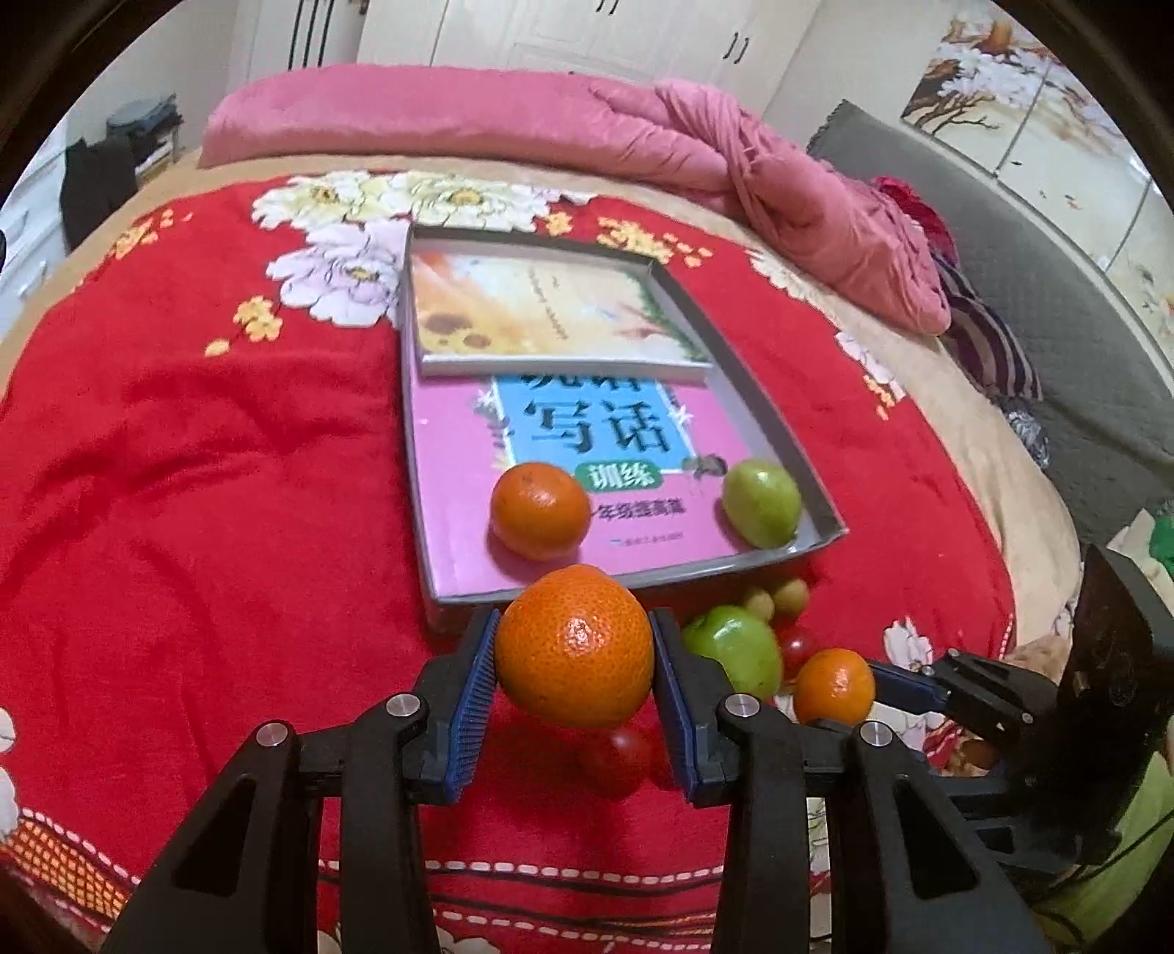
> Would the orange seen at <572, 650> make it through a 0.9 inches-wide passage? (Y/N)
N.
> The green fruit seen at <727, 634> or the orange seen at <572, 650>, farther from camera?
green fruit
